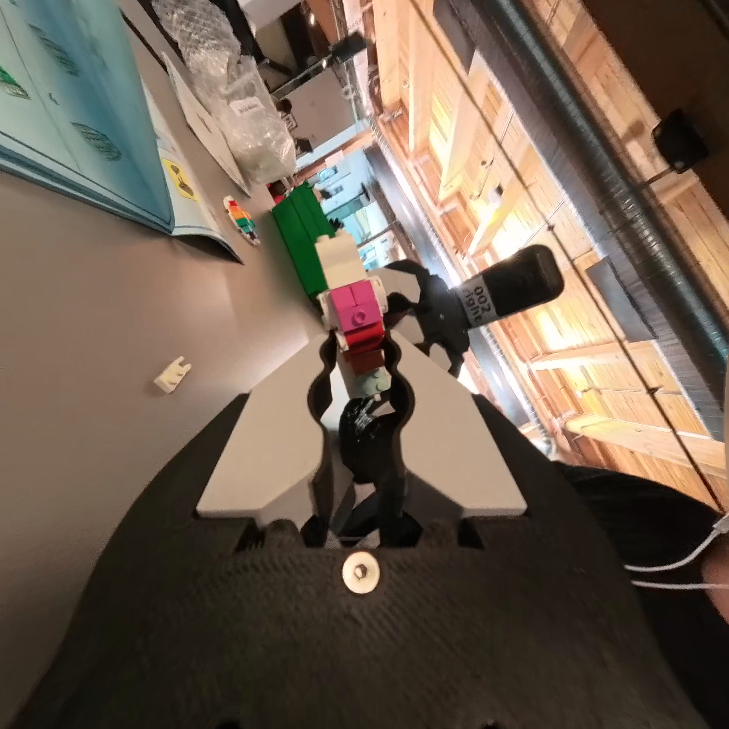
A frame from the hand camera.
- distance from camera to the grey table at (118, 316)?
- Its depth is about 13.5 centimeters.
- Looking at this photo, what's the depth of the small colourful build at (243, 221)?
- Approximately 37.5 centimeters.
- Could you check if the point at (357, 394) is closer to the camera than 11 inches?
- Yes.
